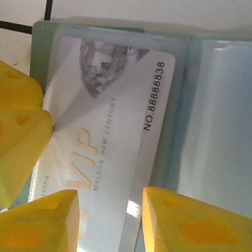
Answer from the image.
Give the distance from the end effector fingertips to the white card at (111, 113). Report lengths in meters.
0.035 m

